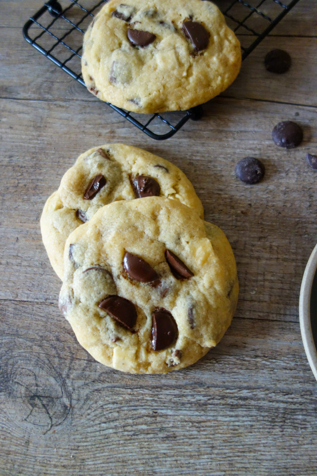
How much is the width of the melted chocolate chunk near (163,329)?
Approximately 1.1 centimeters
If you measured the melted chocolate chunk near (163,329) with a tape, what would you get along its longest side?
Approximately 1.8 centimeters
